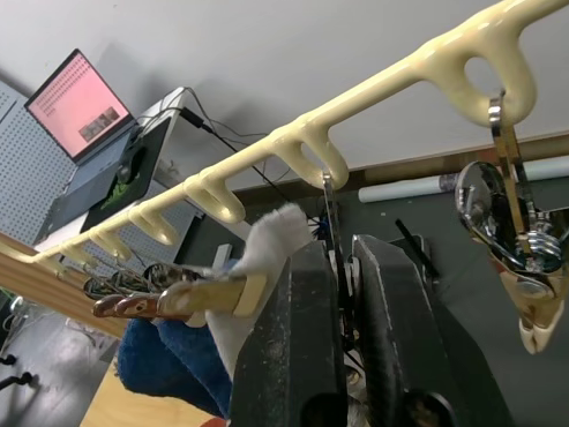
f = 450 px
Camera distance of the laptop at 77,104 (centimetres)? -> 130.2 centimetres.
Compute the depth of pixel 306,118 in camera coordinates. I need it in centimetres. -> 11.1 centimetres.
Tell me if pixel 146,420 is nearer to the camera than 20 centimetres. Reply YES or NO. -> NO.
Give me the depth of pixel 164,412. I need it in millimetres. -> 515 millimetres.
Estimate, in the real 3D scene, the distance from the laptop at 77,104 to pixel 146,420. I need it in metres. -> 1.041 metres.
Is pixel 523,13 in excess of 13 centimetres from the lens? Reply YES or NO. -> NO.
